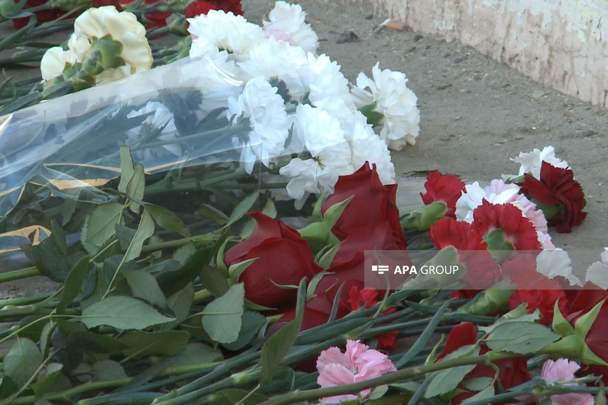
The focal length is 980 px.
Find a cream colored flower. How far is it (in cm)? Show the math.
Position in the image: (118, 33)
Edges: (84, 12), (152, 59)
Size in the image = sqrt((152 - 84)^2 + (59 - 12)^2) = 83 px
True size: about 6.8 cm
Distance = focal length * true size / size in the image = 980 * 6.8 / 83 = 80.3 cm
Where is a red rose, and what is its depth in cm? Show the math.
Position in the image: (272, 262)
Edges: (265, 215), (277, 307)
Size in the image = sqrt((277 - 265)^2 + (307 - 215)^2) = 93 px
True size: about 5.4 cm
Distance = focal length * true size / size in the image = 980 * 5.4 / 93 = 56.9 cm
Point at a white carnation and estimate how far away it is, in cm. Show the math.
Position in the image: (320, 153)
Edges: (302, 203), (323, 110)
Size in the image = sqrt((323 - 302)^2 + (203 - 110)^2) = 95 px
True size: about 6.7 cm
Distance = focal length * true size / size in the image = 980 * 6.7 / 95 = 69.1 cm
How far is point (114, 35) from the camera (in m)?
0.80
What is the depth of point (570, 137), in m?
1.06
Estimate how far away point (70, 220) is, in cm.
65.6
